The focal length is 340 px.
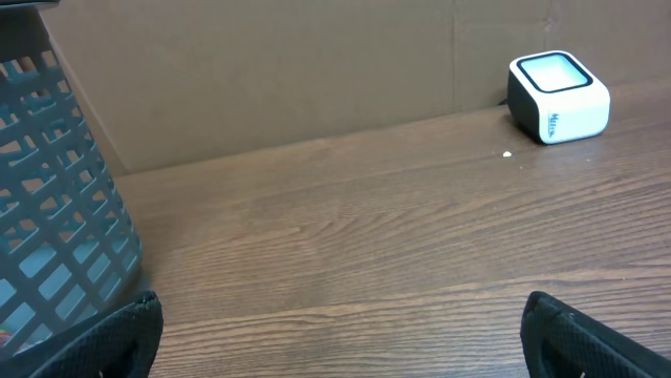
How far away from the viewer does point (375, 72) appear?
1.897 ft

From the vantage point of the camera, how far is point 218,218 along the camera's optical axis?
18.47 inches

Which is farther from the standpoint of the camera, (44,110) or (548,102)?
(548,102)

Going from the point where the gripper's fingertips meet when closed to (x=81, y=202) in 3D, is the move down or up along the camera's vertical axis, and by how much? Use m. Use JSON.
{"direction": "up", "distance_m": 0.024}

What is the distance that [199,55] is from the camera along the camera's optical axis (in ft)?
1.881

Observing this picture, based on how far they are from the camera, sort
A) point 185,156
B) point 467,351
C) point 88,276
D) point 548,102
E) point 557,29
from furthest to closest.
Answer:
point 185,156
point 557,29
point 548,102
point 88,276
point 467,351

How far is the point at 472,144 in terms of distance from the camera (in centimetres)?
49.9

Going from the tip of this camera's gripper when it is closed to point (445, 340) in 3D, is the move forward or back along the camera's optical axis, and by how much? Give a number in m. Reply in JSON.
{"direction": "forward", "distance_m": 0.162}

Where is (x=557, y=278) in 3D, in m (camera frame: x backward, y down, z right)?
(-0.282, 0.074, 0.184)

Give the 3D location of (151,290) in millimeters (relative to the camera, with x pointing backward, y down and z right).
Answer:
(-373, 110, -204)

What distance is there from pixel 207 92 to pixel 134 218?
24.8 cm

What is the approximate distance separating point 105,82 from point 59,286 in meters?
0.487

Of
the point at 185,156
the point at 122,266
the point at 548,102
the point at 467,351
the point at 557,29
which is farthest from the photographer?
the point at 185,156

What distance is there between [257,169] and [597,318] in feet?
1.568

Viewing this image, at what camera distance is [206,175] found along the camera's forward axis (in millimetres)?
594

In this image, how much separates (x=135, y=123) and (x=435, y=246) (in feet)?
1.966

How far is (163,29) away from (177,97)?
11.2 centimetres

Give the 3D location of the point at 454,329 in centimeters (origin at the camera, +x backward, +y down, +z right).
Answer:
(-26.4, 10.8, 9.2)

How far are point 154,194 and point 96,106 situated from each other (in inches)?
8.77

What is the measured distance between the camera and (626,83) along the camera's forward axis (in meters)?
0.565

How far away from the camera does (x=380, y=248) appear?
0.356 metres

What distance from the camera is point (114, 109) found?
2.076ft

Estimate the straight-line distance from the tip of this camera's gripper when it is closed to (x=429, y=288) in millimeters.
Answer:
228

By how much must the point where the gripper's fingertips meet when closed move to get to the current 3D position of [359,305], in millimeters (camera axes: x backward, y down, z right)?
(-206, 68, 21)

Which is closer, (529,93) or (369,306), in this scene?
(369,306)

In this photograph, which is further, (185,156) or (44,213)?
(185,156)

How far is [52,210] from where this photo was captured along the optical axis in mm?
261
